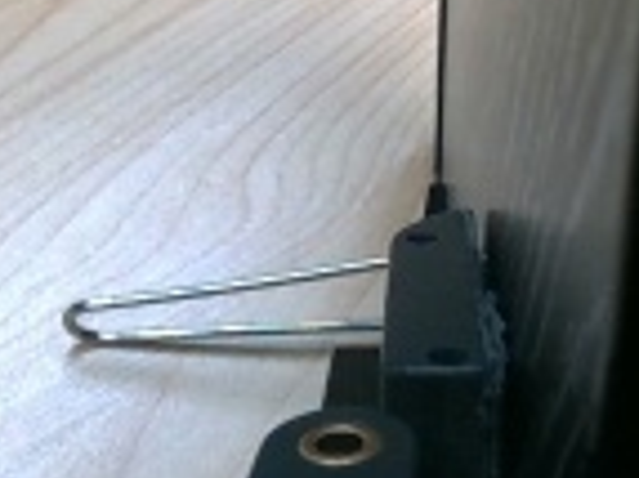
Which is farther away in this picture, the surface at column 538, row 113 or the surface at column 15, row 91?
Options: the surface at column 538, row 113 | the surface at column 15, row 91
the surface at column 15, row 91
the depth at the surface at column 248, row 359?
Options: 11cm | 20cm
20cm
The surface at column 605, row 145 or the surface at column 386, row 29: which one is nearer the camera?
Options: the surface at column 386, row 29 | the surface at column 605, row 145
the surface at column 605, row 145
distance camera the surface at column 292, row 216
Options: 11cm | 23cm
23cm
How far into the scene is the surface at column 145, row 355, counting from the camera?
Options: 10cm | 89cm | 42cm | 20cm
20cm
